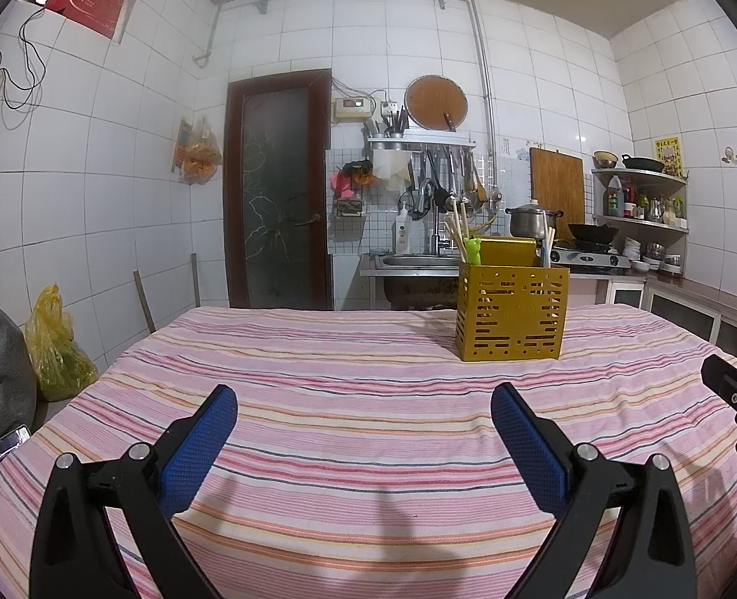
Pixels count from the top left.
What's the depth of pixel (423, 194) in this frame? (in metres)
1.509 metres
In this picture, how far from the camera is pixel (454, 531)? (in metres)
0.149 metres
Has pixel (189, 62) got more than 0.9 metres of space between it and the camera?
yes
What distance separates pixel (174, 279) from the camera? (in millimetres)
1514 millimetres
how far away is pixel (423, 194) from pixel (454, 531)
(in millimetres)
1542 millimetres
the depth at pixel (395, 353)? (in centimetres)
41.9 centimetres
